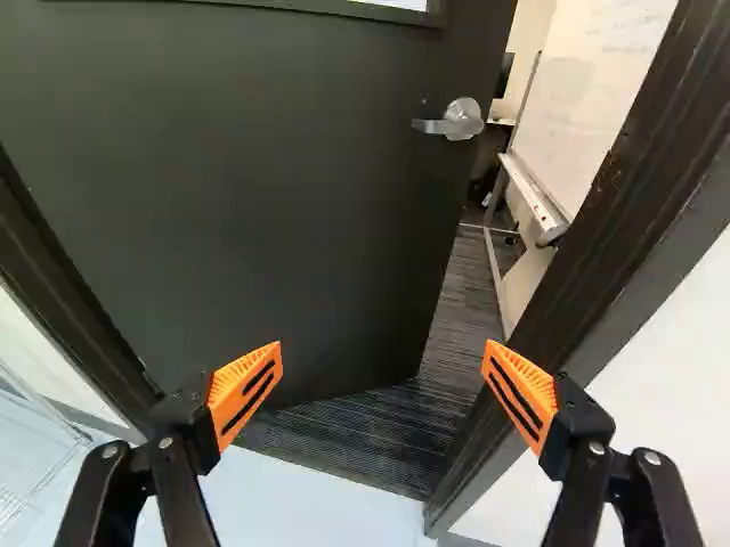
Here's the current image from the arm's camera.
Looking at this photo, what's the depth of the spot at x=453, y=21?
48.3 cm
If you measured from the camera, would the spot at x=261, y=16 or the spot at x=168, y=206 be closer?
the spot at x=261, y=16
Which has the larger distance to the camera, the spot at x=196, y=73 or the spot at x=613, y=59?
the spot at x=613, y=59
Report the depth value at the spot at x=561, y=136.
110.3 cm
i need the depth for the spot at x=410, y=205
68.0 cm
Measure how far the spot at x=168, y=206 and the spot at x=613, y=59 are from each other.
129.9 cm
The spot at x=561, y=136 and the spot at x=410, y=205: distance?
90.1 cm
